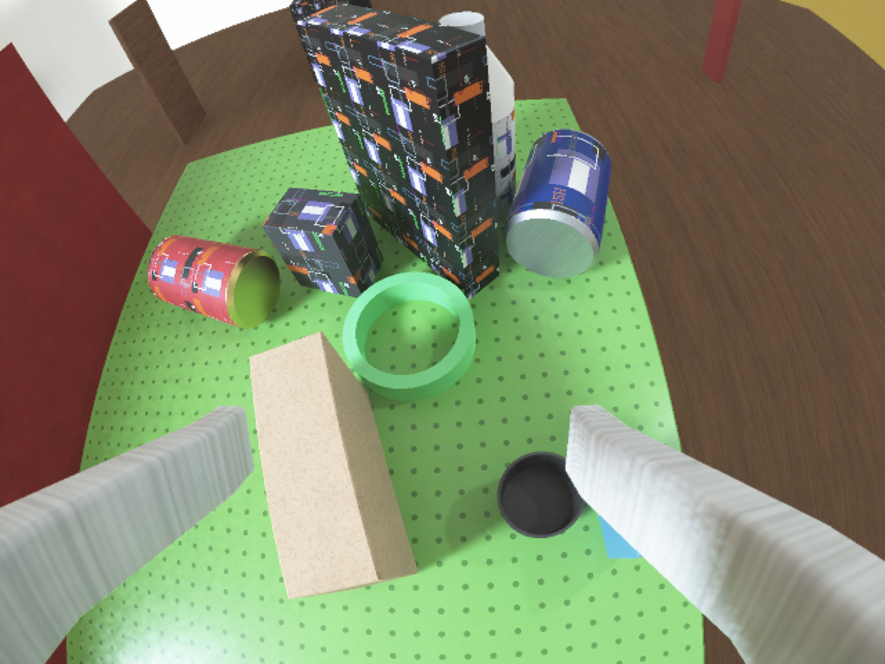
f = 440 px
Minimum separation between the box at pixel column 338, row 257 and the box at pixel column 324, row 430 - 83 millimeters
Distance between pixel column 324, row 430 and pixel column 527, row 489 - 133 millimeters
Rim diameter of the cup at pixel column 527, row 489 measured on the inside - 46 millimeters
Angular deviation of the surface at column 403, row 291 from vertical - 1 degree
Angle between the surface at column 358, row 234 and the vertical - 0 degrees
